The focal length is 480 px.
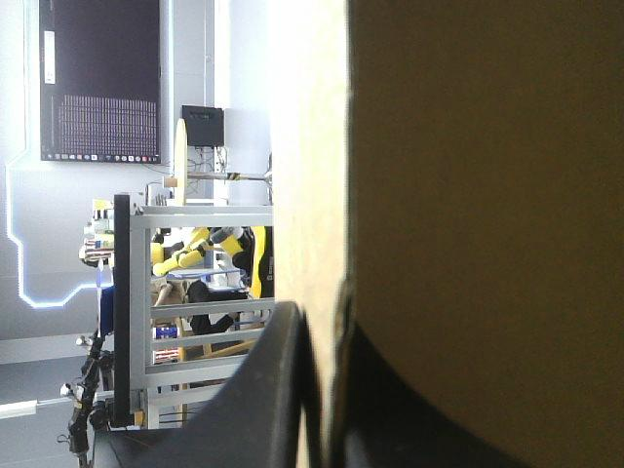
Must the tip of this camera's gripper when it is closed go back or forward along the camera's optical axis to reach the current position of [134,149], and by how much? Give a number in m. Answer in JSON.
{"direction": "forward", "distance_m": 3.971}

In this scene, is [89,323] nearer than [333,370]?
No

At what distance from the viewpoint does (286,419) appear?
0.229 feet

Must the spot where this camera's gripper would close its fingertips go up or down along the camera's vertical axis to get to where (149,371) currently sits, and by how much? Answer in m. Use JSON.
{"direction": "down", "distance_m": 0.333}

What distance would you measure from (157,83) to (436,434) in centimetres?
439.6

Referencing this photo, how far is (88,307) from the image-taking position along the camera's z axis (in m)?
4.06

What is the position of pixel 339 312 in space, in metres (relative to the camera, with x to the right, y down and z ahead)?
(0.005, 0.017, 0.079)

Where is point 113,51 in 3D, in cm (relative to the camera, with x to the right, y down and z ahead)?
(-159.7, -130.7, 399.5)

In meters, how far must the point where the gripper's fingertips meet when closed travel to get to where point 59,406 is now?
4.05

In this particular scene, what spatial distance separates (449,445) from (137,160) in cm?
432.6

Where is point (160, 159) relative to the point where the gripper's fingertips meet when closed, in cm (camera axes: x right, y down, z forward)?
(-127.5, -46.8, 404.8)

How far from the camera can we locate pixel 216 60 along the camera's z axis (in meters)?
4.32

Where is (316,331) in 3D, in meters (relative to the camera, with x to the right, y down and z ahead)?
(0.002, 0.023, 0.093)

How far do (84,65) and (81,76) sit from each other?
0.09 meters

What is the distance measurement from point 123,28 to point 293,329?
4461mm

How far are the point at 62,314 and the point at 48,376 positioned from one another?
1.599 feet

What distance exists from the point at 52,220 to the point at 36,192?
25.2 centimetres

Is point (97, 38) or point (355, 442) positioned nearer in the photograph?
point (355, 442)

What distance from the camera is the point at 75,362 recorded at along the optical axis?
13.003 feet

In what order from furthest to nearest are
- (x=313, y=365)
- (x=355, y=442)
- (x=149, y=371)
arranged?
(x=149, y=371)
(x=313, y=365)
(x=355, y=442)

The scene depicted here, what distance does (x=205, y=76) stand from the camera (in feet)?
13.93

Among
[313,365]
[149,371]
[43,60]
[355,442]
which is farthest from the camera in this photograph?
[43,60]

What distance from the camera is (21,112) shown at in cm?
381.1

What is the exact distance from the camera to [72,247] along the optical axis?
13.103 feet

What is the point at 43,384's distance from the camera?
12.175ft

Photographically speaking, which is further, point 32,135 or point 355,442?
point 32,135

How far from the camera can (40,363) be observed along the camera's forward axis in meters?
3.93
